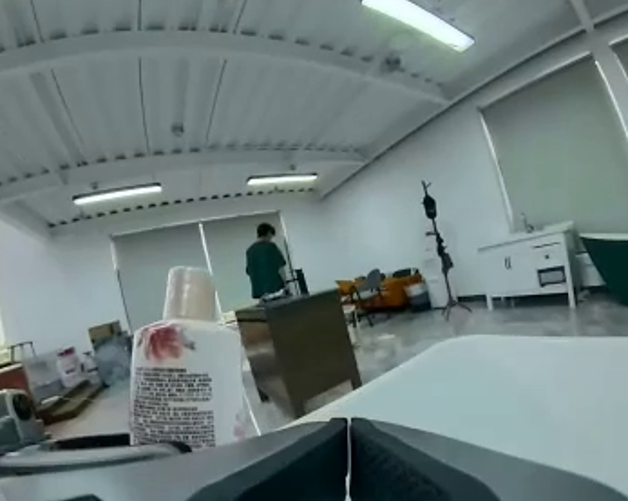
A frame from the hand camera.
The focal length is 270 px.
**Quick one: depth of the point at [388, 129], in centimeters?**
415.0 centimeters

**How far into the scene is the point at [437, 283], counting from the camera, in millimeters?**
3712 millimeters

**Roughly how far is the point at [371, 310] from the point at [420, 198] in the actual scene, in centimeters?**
207.9 centimeters

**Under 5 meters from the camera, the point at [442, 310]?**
yes

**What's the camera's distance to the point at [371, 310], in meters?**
4.615 meters

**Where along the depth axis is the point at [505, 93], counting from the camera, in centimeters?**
273.4 centimeters

